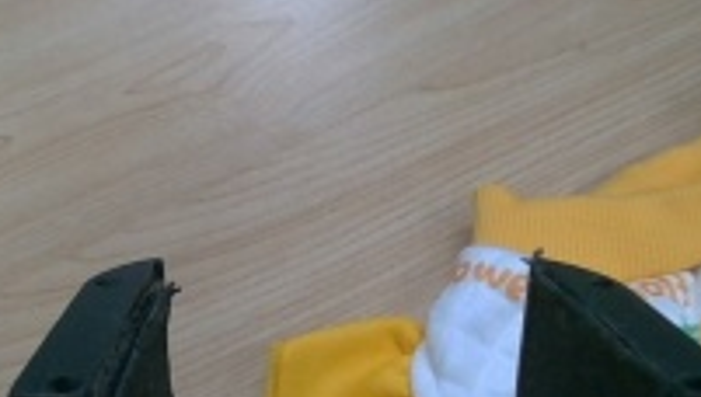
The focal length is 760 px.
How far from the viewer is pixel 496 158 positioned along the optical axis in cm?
22.5

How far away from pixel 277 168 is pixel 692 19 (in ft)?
0.500

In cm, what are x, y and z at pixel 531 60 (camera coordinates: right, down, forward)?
(5.6, -4.3, 25.3)

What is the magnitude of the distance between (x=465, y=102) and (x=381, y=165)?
37 millimetres

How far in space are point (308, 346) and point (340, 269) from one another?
0.033 m

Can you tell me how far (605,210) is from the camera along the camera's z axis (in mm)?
192

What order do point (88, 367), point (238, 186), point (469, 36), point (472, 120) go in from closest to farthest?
1. point (88, 367)
2. point (238, 186)
3. point (472, 120)
4. point (469, 36)

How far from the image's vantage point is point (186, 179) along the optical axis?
0.695 ft

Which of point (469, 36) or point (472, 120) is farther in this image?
point (469, 36)

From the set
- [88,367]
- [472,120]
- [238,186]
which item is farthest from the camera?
[472,120]

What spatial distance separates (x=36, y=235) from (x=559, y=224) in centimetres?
13.4

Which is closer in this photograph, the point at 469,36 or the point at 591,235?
the point at 591,235

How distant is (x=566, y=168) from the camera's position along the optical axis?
22.4 cm

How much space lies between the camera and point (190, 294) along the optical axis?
0.188 meters

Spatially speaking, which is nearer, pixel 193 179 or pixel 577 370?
pixel 577 370

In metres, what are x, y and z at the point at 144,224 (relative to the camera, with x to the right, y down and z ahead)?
(-0.056, 0.007, 0.201)

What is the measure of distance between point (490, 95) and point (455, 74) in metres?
0.013

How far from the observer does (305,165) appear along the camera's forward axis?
0.715 feet

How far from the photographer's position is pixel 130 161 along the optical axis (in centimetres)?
21.4

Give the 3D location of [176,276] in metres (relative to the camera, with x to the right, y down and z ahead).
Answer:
(-0.045, 0.020, 0.191)

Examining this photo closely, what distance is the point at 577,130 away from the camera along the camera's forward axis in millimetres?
234

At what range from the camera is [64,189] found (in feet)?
0.676
